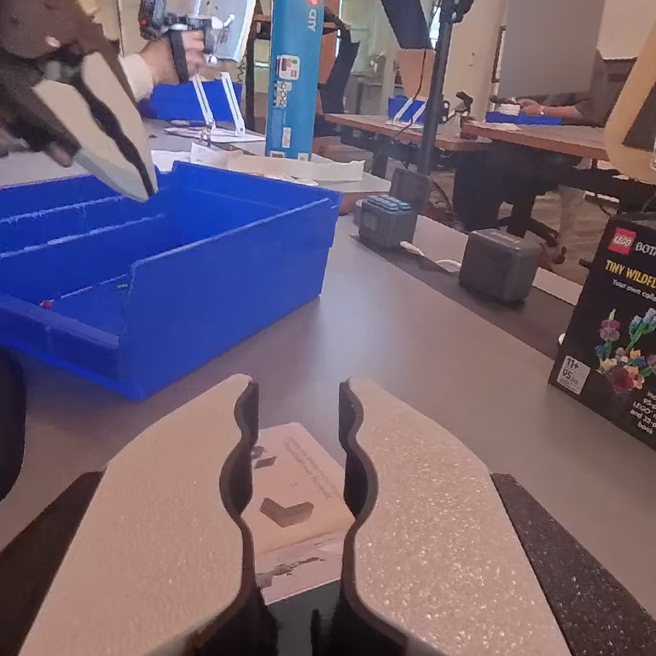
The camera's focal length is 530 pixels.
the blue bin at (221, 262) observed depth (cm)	39.1
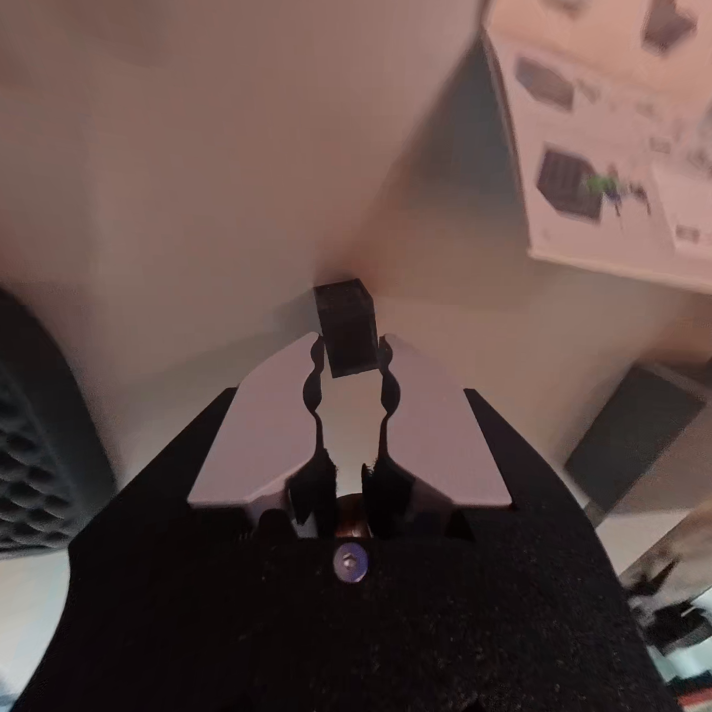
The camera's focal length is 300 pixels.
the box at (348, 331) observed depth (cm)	13.3
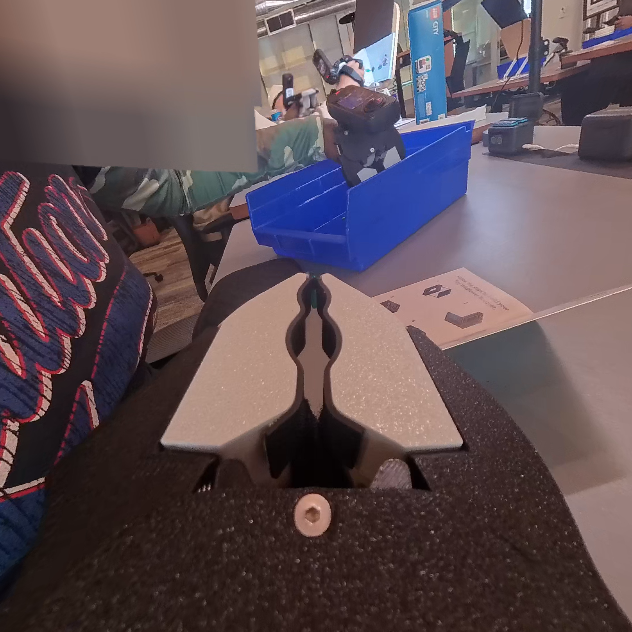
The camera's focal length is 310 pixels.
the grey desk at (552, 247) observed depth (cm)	30.9
